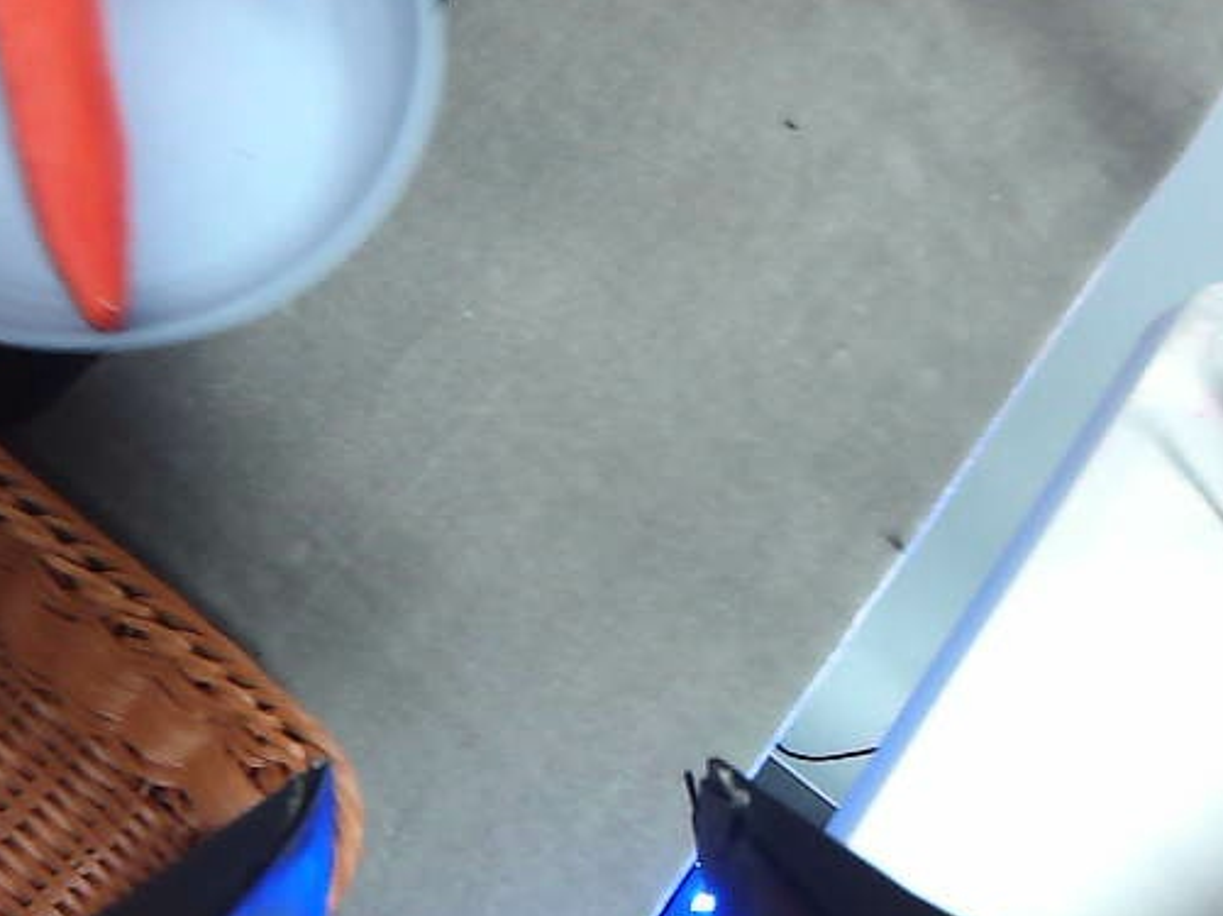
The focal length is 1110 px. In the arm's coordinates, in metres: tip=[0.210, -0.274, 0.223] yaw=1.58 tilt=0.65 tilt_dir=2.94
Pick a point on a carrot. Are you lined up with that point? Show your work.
Carrot: pixel (47, 30)
Going straight down, the gripper lands at: (410, 854)
Gap right in the image ≈ -0.120 m
Gap up in the image ≈ 0.245 m
Image right, in the arm's axes = (cos(yaw), sin(yaw)) = (cos(1.58), sin(1.58)) = (-0.009, 1.000)
Image up, in the arm's axes = (-sin(yaw), cos(yaw)) = (-1.000, -0.009)
Move = gap right × image right + gap up × image up = -0.120 × (-0.009, 1.000) + 0.245 × (-1.000, -0.009) = (-0.244, -0.122) m
Goal = tip + move = (0.210, -0.274) + (-0.244, -0.122) = (-0.034, -0.396) m
Length of the move = √((-0.244)² + (-0.122)²) = 0.273 m
Lined up (within 0.02 m)? 0.273 ≥ 0.02, so no
